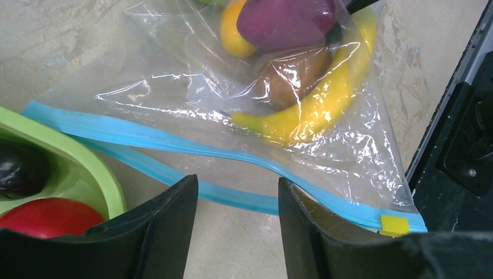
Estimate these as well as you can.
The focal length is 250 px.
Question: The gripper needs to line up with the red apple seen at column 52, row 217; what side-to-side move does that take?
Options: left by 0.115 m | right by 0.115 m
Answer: left by 0.115 m

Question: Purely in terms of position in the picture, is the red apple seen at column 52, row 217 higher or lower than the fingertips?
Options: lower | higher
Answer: lower

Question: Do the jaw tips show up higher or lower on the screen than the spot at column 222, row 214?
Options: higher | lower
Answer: higher

